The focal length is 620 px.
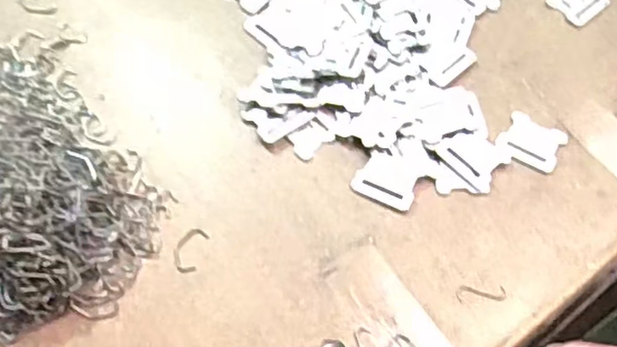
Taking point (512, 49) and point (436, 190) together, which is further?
point (512, 49)

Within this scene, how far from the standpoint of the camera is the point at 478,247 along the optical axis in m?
0.471

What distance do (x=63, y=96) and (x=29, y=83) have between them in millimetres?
34

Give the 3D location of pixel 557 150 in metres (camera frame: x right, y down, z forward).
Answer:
(0.215, -0.020, 0.505)

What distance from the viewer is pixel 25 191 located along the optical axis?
1.523 feet

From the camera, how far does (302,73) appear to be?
55.8 centimetres

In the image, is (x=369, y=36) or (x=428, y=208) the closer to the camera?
(x=428, y=208)

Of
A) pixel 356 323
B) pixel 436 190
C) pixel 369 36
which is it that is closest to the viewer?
pixel 356 323

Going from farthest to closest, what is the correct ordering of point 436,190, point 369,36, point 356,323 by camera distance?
point 369,36 → point 436,190 → point 356,323

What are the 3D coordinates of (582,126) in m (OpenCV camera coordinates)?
(0.245, -0.043, 0.521)

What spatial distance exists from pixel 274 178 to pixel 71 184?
14.9cm

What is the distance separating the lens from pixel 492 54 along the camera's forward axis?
56.6 cm

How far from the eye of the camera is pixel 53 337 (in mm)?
474

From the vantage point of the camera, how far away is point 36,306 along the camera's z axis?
46.9 cm

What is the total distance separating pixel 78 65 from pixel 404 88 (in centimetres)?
29.6

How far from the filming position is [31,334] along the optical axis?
18.78 inches

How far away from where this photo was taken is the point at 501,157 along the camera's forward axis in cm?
50.3

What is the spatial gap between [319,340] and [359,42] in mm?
267

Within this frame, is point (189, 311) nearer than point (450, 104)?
Yes

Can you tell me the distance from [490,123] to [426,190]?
8.7 cm

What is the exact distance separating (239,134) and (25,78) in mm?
200

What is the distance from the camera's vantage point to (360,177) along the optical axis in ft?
1.681

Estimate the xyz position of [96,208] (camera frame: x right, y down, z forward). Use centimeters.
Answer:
(-15.6, 2.8, 49.9)
